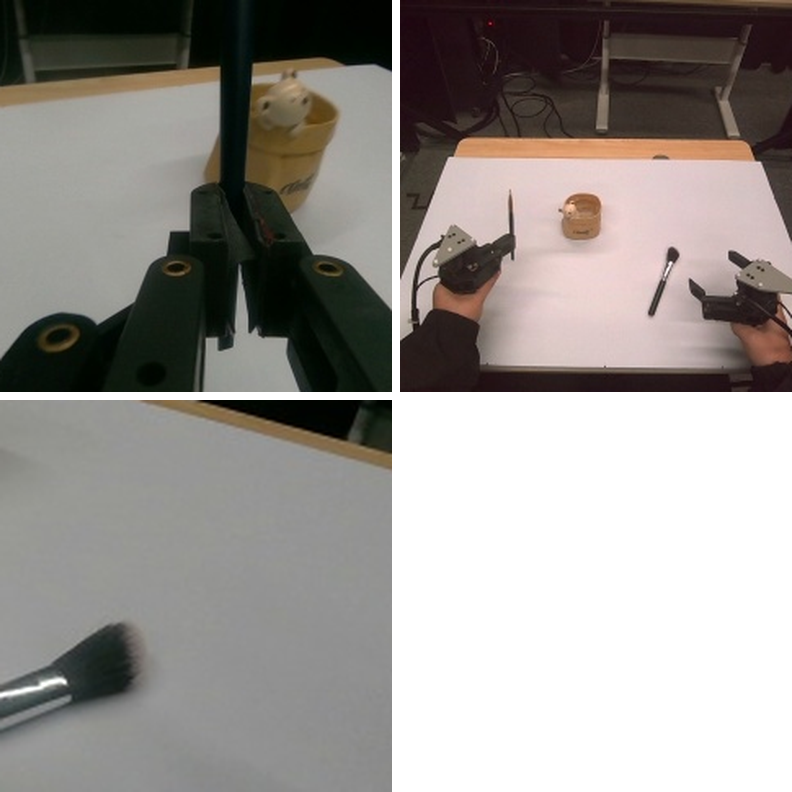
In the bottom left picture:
Determine whether pixel (182, 724) or pixel (29, 580) is closer to the camera.
Pixel (182, 724)
Find which of the brush at (29, 693) and pixel (80, 518) lies farther from the camera.
Pixel (80, 518)
From the camera's point of view, which is nearer: pixel (1, 767) or pixel (218, 724)?
Pixel (1, 767)
depth of pixel (198, 621)
No need to be exact.
239 mm
